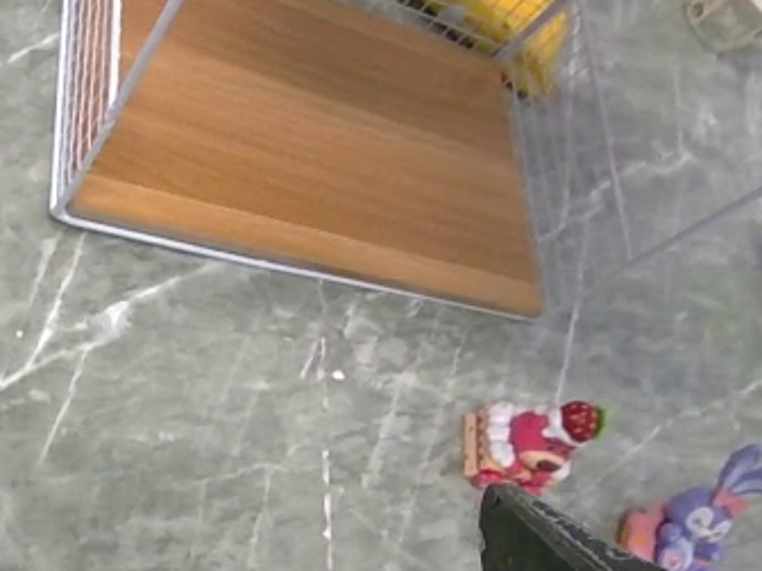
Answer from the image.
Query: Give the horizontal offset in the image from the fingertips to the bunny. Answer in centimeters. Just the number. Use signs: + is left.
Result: -24.6
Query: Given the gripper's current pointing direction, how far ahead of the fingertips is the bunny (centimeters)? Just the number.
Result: 17.8
